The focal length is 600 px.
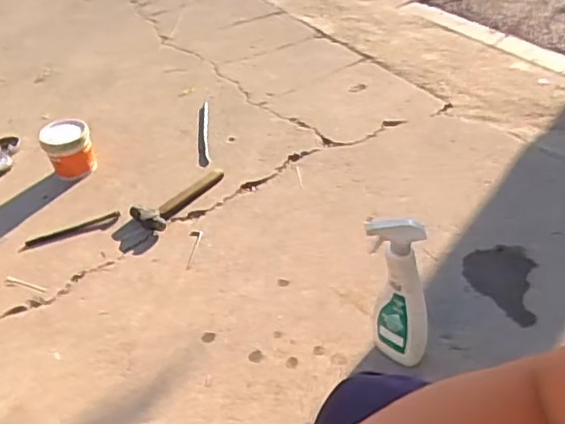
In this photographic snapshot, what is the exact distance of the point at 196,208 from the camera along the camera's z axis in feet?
4.634

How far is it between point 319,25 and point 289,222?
109.0cm

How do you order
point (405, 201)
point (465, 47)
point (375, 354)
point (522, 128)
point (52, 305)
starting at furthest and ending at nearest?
1. point (465, 47)
2. point (522, 128)
3. point (405, 201)
4. point (52, 305)
5. point (375, 354)

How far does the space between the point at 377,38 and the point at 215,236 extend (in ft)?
3.597

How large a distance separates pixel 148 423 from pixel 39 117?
1.121 m

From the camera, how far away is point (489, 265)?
1.203 metres

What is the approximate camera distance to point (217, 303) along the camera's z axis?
1188 millimetres

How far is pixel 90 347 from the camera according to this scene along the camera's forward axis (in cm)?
113.4

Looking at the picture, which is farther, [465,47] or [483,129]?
[465,47]

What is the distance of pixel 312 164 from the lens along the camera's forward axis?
1505mm

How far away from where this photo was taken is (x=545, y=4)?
2.251 meters

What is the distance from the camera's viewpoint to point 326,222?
1.341 meters

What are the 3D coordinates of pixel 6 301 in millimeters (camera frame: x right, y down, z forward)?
(-573, 186, 1234)

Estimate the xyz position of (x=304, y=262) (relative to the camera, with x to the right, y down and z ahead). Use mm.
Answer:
(44, 104, 1264)

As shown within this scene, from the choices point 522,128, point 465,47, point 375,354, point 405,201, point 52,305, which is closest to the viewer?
point 375,354

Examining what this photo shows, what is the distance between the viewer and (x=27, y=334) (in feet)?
3.834

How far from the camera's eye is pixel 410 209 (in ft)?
4.419

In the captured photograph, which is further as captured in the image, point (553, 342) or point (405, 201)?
point (405, 201)

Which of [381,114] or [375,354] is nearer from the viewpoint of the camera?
[375,354]

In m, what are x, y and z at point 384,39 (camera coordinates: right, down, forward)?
(0.348, -0.588, 2.059)

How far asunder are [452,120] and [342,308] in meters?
0.699

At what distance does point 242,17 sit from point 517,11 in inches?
40.24

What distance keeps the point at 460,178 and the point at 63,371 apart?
3.085 feet
